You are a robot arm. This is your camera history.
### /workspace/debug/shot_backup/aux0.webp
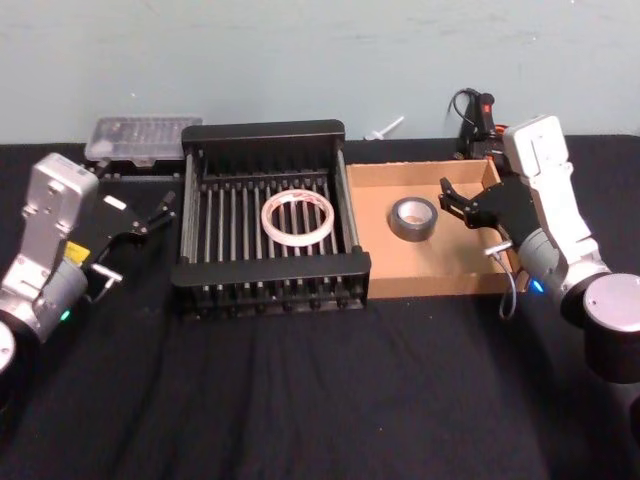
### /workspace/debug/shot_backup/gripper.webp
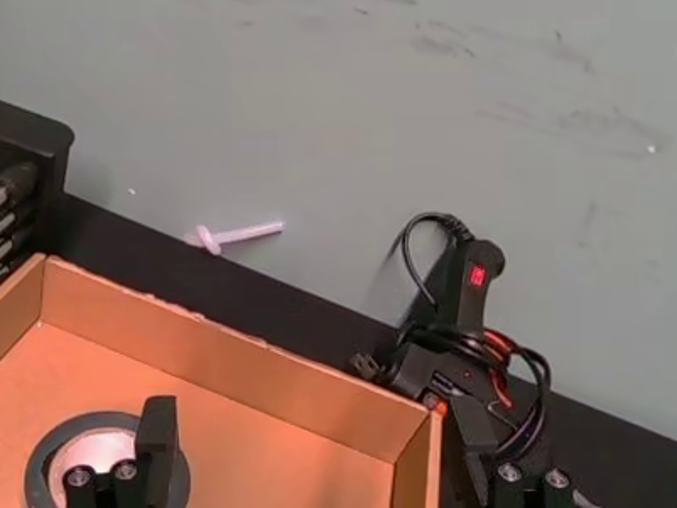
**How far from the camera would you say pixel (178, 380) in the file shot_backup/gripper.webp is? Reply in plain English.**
Roughly 12.7 inches from the viewpoint.

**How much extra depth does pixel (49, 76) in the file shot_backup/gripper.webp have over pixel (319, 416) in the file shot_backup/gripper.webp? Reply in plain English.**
Looks like 2.6 inches.

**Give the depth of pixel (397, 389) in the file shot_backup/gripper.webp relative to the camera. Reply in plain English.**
12.5 inches or so.

